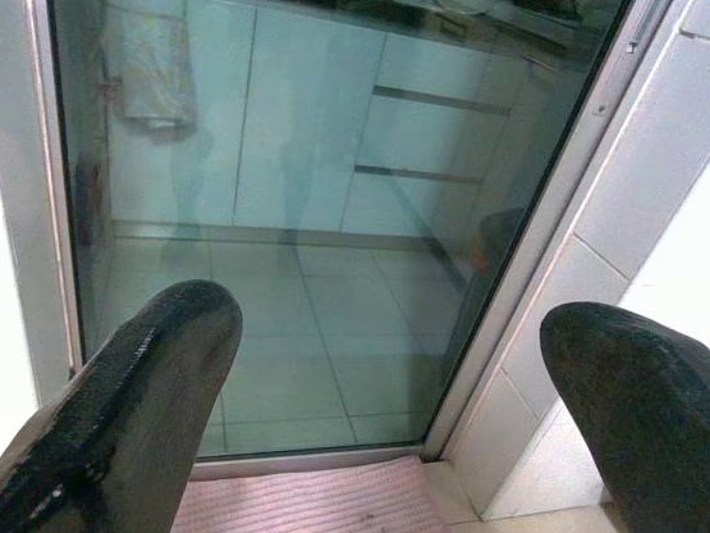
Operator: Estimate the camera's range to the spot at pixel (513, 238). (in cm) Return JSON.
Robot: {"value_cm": 77.6}
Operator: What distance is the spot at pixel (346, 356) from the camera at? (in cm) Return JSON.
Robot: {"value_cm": 85.7}
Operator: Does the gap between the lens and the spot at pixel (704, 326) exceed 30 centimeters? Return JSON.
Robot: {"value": true}
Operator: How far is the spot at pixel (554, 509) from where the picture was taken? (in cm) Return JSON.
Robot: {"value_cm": 94.5}
